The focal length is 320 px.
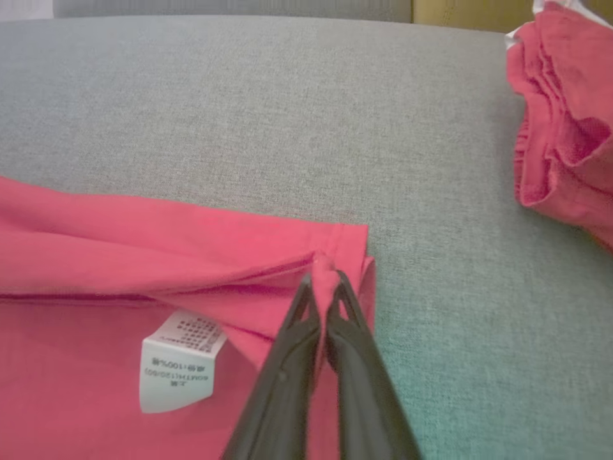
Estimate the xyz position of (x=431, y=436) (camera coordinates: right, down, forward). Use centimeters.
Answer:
(5.1, 8.5, 11.9)

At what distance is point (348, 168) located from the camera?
0.617 ft

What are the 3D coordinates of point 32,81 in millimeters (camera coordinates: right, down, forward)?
(-212, -115, 252)

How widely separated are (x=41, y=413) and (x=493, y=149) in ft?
0.887

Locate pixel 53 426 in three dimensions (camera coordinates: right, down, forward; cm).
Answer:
(-10.3, 8.0, 12.2)

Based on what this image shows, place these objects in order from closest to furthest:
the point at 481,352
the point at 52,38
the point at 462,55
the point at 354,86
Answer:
the point at 481,352, the point at 354,86, the point at 462,55, the point at 52,38

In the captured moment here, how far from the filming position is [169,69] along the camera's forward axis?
25.0cm

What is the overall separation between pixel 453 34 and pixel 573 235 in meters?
0.226

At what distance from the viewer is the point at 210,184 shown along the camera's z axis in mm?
184

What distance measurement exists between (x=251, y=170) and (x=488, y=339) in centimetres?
15.2

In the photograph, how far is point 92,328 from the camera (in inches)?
5.57

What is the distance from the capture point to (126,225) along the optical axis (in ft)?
0.497

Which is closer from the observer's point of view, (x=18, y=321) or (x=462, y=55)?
(x=18, y=321)

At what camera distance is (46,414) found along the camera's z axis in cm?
12.4

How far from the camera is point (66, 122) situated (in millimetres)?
219

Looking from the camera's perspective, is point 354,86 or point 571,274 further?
point 354,86

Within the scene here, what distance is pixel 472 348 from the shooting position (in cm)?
13.5

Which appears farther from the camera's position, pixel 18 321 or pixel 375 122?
pixel 375 122

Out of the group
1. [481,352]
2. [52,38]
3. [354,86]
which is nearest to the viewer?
[481,352]

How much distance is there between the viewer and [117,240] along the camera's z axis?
0.486ft

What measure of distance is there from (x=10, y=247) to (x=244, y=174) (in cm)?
11.3

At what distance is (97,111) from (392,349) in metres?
0.242

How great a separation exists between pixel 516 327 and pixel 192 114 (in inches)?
8.92
